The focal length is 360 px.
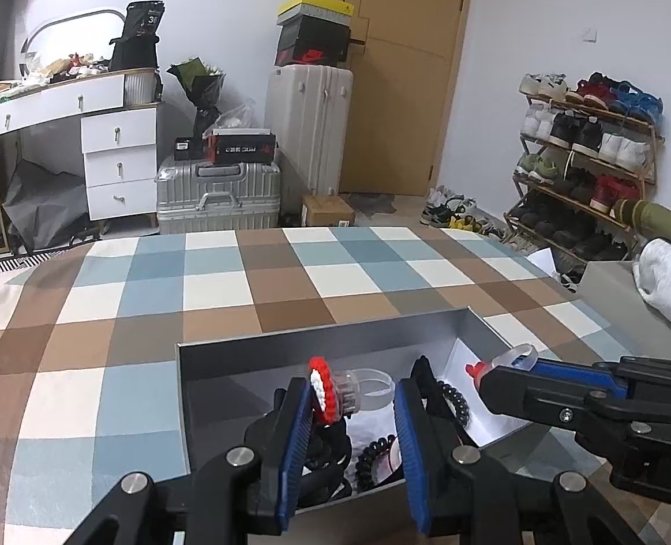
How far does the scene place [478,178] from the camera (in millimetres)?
1996

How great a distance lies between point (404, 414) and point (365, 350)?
110mm

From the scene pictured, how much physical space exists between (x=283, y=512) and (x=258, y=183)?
129.4cm

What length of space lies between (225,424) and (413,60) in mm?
2275

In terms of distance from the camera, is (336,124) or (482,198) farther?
(482,198)

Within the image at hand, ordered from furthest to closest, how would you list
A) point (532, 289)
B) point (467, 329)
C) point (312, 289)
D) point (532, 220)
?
point (532, 220) → point (532, 289) → point (312, 289) → point (467, 329)

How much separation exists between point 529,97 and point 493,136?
19.44 inches

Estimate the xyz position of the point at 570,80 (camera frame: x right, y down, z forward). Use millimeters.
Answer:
(1040, -906, 1178)

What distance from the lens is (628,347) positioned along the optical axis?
0.31 meters

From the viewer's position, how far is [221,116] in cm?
141.8

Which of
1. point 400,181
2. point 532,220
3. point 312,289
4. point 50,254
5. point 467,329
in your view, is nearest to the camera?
point 467,329

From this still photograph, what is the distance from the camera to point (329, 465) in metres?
0.13

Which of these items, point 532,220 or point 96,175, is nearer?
point 96,175

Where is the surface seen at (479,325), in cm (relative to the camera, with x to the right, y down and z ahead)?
(9.2, 3.3, 21.3)

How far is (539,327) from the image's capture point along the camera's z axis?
1.084 feet

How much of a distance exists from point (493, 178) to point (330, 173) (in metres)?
1.00

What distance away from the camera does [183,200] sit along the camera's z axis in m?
1.20

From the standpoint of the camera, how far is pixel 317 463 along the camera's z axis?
0.13m

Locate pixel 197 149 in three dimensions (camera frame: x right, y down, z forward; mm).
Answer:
(-531, -478, 1237)

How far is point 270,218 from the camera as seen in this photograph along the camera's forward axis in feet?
4.43

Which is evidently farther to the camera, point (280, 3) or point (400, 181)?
point (400, 181)

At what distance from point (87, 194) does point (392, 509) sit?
5.330 feet

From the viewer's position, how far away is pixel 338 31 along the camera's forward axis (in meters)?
1.35
